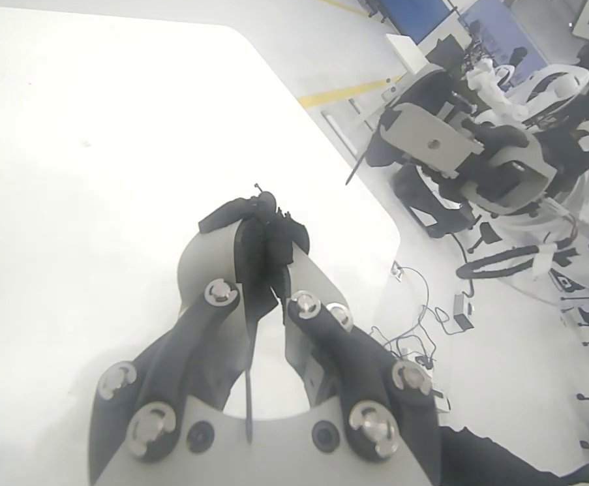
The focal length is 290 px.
Prompt: How far back from the lens is the surface at (x=73, y=377)? Give it in metres.
Response: 0.21 m

Prompt: For this image, determine the depth of the surface at (x=116, y=440). Give it in metres.
Response: 0.06 m

Prompt: Please tell me the depth of the surface at (x=262, y=26) as seen from the camera. Give it in metres.
Response: 2.27 m

